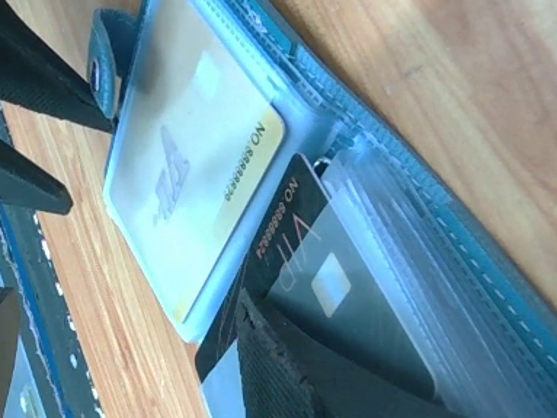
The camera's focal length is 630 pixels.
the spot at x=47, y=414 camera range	16in
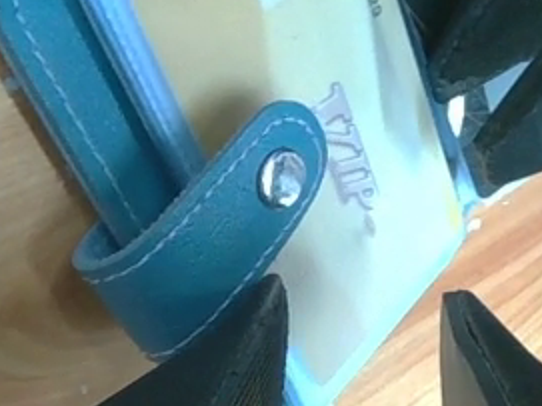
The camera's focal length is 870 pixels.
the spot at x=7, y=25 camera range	5in
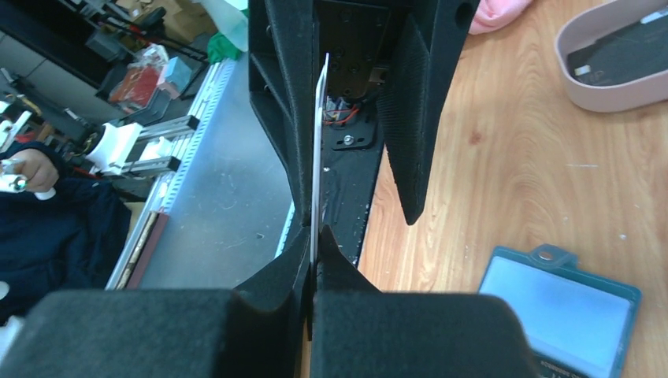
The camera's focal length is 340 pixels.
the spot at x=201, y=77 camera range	125in
